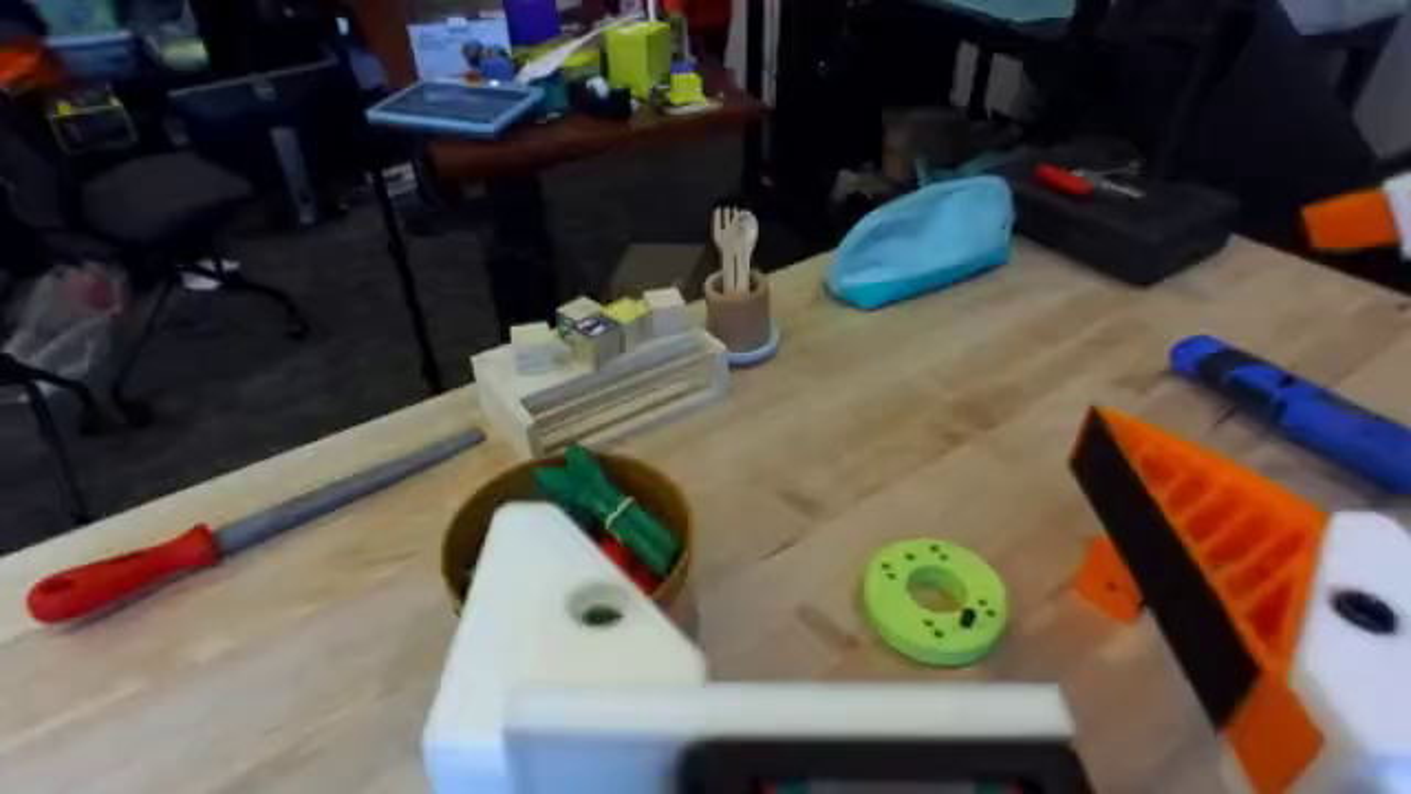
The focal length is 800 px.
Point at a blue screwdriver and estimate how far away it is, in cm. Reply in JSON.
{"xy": [1301, 409], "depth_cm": 61.7}
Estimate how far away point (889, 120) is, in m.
2.551
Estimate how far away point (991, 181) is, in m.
0.830
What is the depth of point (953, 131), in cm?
246.6
